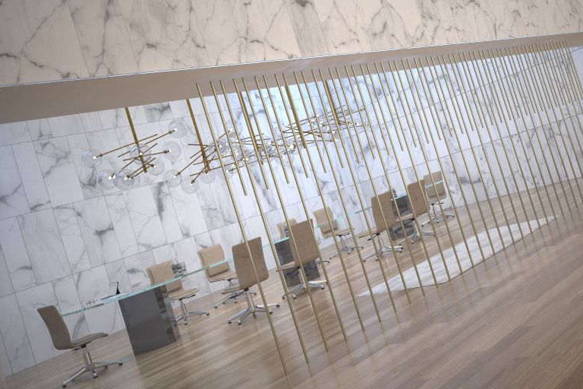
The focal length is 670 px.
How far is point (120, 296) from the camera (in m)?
8.39
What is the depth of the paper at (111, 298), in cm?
853.9
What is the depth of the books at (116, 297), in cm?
845.8
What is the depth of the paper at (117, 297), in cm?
839.2
